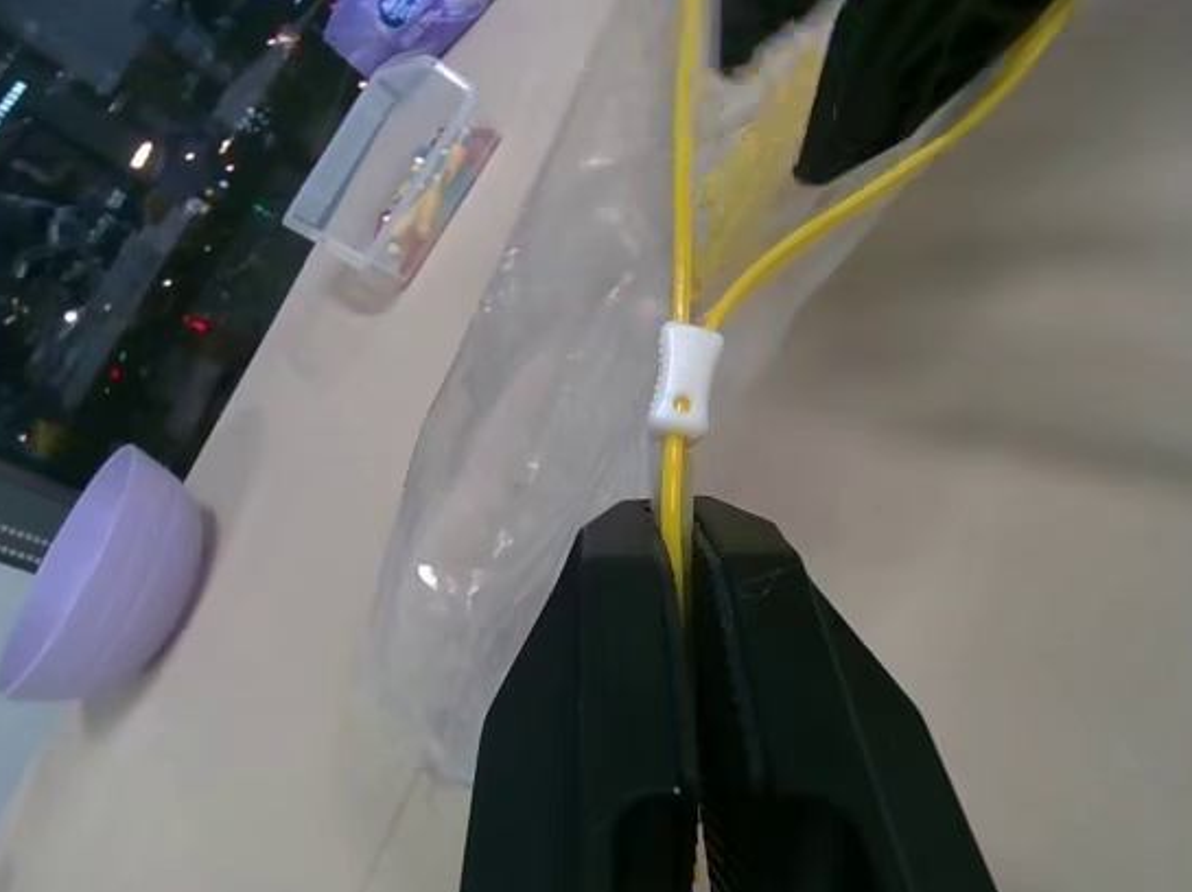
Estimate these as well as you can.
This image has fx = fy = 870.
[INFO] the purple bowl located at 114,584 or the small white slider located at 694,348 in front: The small white slider.
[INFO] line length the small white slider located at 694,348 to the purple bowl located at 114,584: 392 mm.
